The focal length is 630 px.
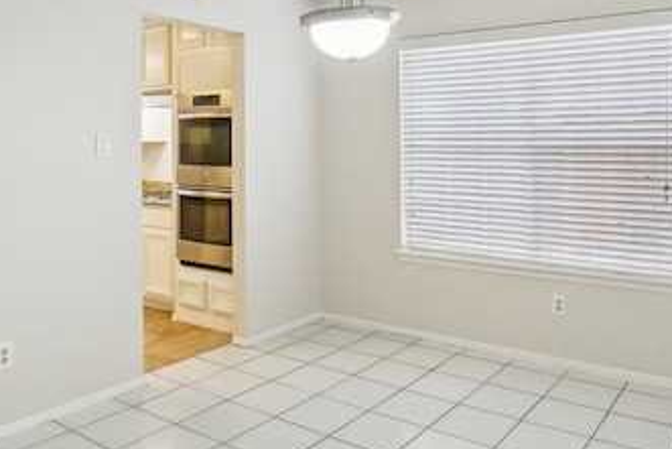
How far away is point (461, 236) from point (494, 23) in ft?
4.82

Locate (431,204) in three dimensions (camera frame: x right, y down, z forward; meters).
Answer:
(0.69, -0.16, 4.48)

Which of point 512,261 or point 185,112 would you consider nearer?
point 512,261

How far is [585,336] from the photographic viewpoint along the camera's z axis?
3919mm

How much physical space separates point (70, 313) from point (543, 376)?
2734mm

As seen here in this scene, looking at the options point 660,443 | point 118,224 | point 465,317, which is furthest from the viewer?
point 465,317

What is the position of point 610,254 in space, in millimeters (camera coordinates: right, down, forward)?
(1645, 171, 3756)

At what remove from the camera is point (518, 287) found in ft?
13.6

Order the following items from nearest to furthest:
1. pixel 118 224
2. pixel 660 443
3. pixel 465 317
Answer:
pixel 660 443
pixel 118 224
pixel 465 317

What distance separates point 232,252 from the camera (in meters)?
4.70

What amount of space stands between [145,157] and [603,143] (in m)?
4.08

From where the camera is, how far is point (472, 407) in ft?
11.5

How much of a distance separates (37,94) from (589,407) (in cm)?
331

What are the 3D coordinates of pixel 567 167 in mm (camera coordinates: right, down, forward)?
(1438, -360, 3825)

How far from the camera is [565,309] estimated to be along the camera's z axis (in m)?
3.96

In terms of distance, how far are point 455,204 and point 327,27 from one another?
2.21 metres

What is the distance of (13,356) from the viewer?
3.23 meters

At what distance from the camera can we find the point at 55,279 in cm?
337

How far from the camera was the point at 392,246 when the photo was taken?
4.70 meters

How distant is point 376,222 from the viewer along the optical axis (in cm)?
477

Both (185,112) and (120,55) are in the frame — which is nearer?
(120,55)

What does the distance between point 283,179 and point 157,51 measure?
5.33 ft
